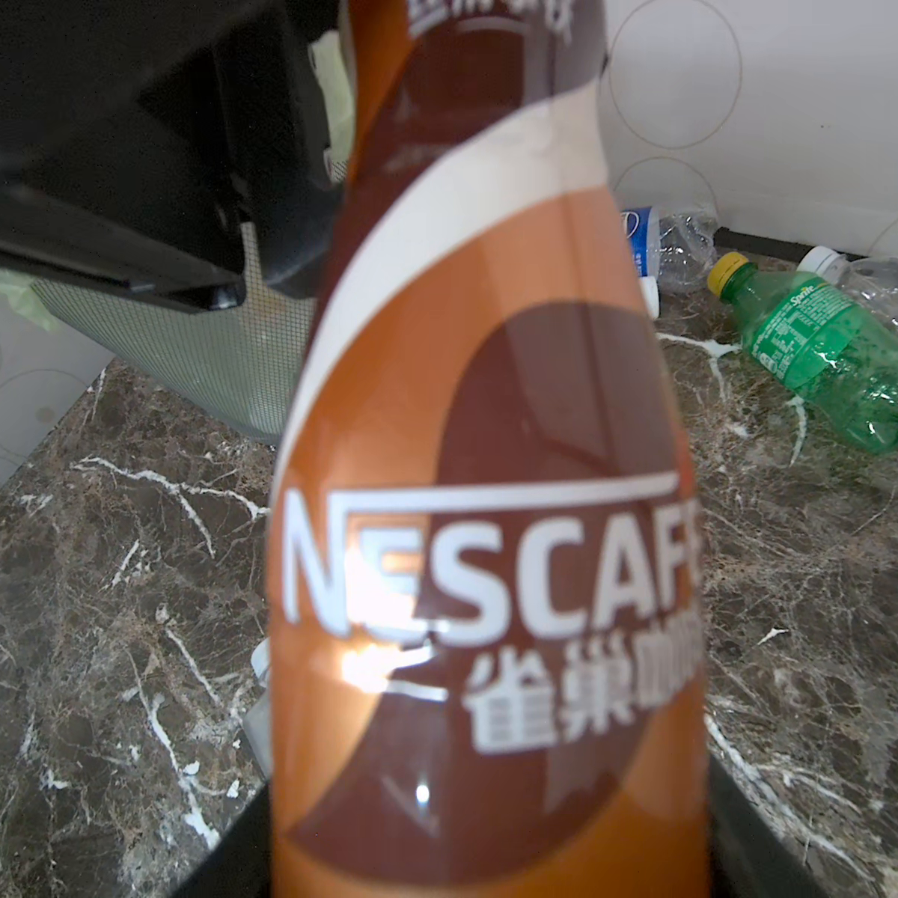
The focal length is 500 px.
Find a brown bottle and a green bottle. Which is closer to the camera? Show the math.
Brown bottle: pixel (483, 572), depth: about 4.5 cm
Green bottle: pixel (877, 382), depth: about 28.6 cm
Depths: 4.5 < 28.6
Answer: brown bottle
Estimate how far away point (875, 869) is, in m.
0.240
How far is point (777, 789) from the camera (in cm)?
26.2
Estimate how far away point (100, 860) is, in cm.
33.7
